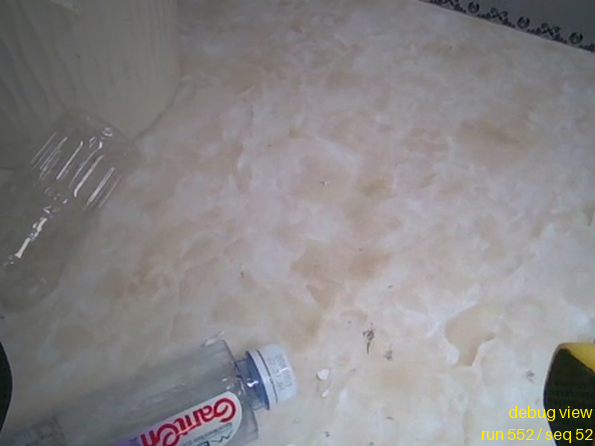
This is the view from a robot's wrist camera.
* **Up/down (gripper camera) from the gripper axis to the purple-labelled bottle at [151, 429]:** down
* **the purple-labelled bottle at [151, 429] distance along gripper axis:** 11.2 cm
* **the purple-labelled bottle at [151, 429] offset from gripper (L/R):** left by 6.1 cm
